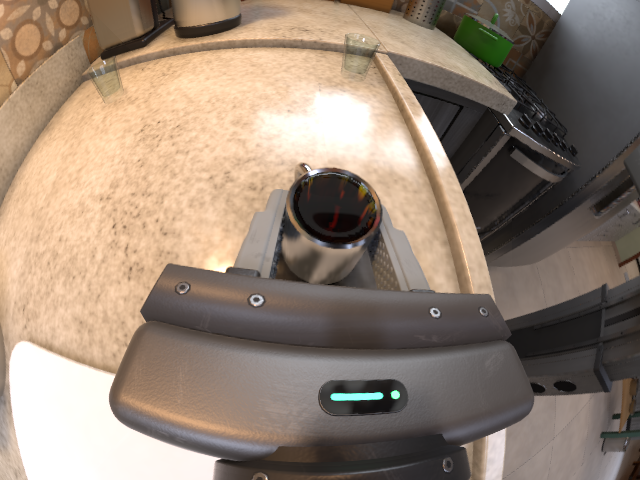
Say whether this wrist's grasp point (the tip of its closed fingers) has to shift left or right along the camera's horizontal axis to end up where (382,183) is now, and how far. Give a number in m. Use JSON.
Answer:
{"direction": "right", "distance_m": 0.049}

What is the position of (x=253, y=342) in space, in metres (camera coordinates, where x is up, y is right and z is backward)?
(-0.023, -0.015, -0.050)

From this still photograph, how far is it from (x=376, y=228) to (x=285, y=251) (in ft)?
0.190

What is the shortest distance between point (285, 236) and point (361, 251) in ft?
0.137

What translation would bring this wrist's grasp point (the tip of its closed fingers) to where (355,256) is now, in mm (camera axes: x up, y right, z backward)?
(-27, 13, 29)

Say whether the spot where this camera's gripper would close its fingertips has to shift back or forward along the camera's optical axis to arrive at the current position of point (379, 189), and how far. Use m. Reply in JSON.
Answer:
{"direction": "forward", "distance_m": 0.046}

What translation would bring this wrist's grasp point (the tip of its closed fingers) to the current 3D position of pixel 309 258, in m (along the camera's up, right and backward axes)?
(-0.028, -0.010, 0.029)

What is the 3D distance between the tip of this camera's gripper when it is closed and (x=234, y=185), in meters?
0.080

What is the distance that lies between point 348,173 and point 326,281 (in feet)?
0.215

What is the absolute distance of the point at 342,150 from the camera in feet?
0.694

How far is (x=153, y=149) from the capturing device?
0.611 ft

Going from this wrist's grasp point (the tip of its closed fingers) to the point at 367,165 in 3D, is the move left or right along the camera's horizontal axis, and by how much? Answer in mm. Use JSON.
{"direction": "right", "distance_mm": 38}

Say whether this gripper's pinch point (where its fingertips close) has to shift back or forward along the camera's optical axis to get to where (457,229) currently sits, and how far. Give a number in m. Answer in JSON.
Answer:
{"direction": "forward", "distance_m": 0.025}

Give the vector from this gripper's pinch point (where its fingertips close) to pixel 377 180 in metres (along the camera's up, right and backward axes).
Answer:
(0.032, 0.045, -0.050)

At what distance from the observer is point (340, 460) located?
1.11 inches

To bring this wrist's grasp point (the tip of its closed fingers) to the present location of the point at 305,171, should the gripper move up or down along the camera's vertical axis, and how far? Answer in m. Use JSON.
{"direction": "up", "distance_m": 0.019}

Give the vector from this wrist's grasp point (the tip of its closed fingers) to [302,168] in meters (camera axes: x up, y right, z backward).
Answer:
(0.021, -0.014, 0.018)

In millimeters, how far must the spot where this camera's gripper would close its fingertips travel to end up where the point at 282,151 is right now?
85

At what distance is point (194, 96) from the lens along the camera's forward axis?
0.227 metres

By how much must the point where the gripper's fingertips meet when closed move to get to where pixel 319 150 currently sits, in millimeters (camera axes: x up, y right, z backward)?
(60, -5, -56)
